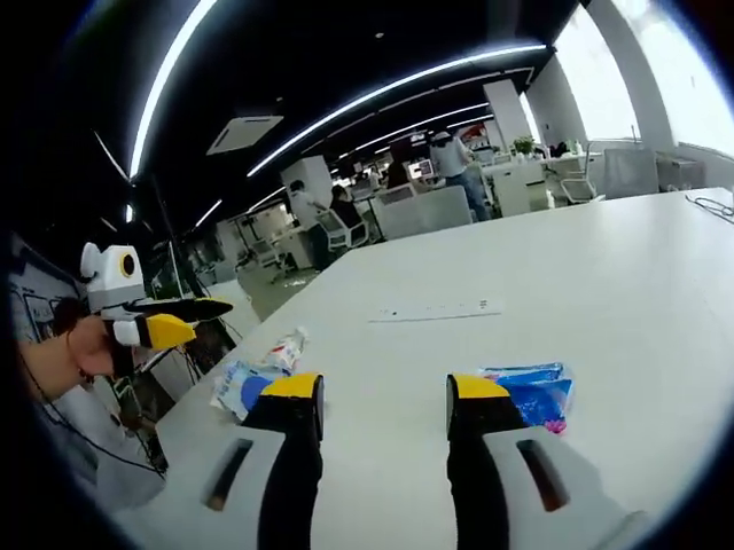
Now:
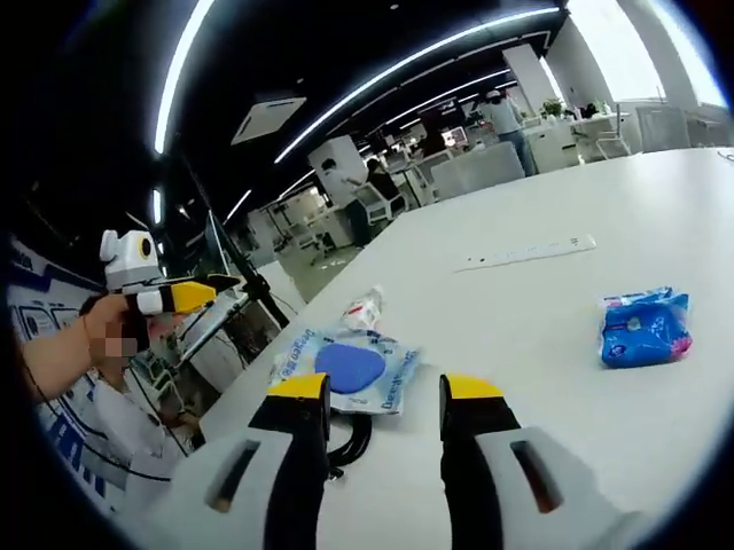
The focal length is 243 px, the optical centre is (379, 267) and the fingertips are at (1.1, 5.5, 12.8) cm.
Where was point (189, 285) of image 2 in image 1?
[165, 320]
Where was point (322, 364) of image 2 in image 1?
[246, 392]
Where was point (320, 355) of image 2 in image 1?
[246, 384]
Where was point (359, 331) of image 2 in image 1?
[276, 368]
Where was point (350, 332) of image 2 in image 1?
[270, 368]
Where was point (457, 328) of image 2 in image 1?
[354, 376]
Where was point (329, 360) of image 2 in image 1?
[251, 389]
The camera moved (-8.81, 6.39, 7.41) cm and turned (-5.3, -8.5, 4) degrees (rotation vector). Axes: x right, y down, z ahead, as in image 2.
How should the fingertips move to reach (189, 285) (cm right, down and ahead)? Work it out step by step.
Match in image 1: (165, 320)
Lens distortion: too large to triangulate
Depth by eye: about 17.0 cm
Right of the camera: about -17.2 cm
Down from the camera: about 1.6 cm
From the fingertips = (right, down, depth) - fingertips = (-17.2, 1.6, 17.0) - (1.1, 5.5, 12.8) = (-18.3, -3.9, 4.2) cm
Between the fingers? no
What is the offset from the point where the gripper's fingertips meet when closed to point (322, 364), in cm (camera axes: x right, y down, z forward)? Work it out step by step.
Match in image 1: (246, 392)
Lens distortion: too large to triangulate
Depth by eye: about 32.8 cm
Right of the camera: about -8.2 cm
Down from the camera: about 14.2 cm
From the fingertips = (right, down, depth) - fingertips = (-8.2, 14.2, 32.8) - (1.1, 5.5, 12.8) = (-9.3, 8.7, 20.0) cm
Between the fingers? no
